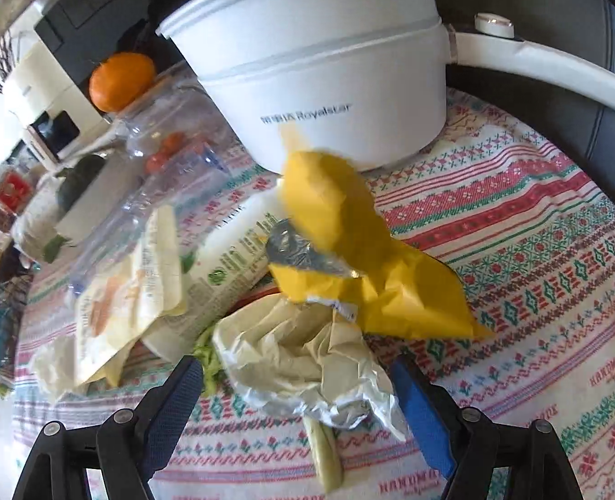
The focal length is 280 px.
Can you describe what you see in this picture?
Your dark gripper fingers are near crumpled wrappers and packaging on a patterned striped cloth, with a white pot-like container behind them and an orange fruit in the background.
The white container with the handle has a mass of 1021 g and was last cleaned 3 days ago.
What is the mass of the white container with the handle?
The white container has a mass of 1021 g.
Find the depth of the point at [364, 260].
3.5 inches.
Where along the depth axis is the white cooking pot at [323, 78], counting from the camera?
5.9 inches.
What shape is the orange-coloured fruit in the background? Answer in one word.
Round
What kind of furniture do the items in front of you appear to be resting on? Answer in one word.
Table
